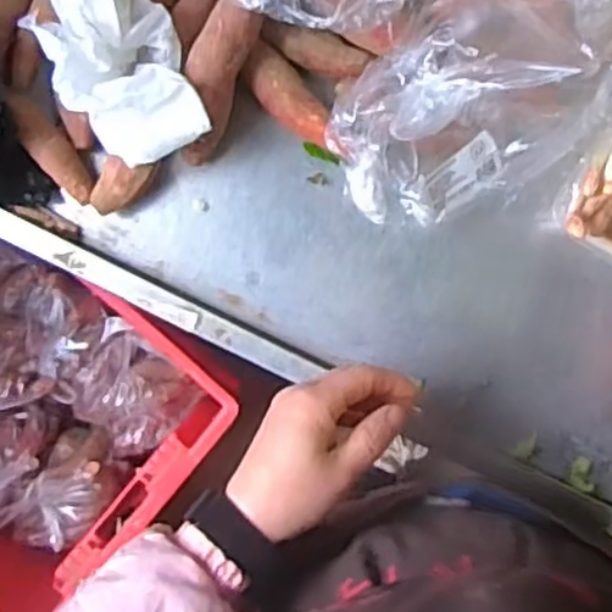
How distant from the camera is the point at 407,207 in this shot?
552 millimetres

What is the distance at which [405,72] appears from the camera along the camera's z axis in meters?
0.485

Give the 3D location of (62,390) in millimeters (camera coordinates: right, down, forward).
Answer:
(-345, 120, 1180)

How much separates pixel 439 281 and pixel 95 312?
0.722 metres

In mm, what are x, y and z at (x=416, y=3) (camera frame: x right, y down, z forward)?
(66, -180, 480)

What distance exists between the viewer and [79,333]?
1.185m

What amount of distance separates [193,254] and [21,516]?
0.783 meters

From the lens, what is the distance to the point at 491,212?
0.561 m

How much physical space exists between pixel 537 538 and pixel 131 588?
0.219 metres

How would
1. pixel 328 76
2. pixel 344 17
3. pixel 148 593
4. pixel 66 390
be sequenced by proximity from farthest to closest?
pixel 66 390 > pixel 328 76 > pixel 344 17 > pixel 148 593

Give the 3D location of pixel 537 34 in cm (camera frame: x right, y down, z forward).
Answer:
(13.2, -15.5, 46.1)

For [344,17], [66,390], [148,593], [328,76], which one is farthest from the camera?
[66,390]

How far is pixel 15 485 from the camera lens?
1193 mm

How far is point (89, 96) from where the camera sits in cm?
51.6

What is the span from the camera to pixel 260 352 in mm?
574

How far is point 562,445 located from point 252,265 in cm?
25.1

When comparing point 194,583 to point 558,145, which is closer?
point 194,583

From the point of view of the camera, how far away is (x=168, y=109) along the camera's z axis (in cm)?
52.8

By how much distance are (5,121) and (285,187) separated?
0.196 m

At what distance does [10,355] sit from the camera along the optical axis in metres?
1.170

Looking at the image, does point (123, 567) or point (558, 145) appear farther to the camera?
point (558, 145)

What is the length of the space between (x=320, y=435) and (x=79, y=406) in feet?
2.637

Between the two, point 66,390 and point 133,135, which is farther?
point 66,390
